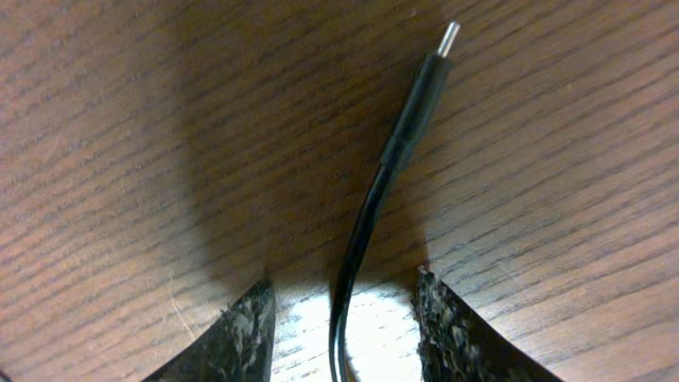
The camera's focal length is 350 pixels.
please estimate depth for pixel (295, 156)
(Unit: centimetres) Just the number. 8.4
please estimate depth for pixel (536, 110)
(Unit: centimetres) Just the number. 8.1
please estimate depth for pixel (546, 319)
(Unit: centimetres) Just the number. 9.9
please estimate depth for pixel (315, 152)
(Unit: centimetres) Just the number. 8.4
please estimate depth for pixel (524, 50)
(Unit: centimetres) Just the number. 7.7
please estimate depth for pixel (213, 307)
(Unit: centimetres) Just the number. 9.7
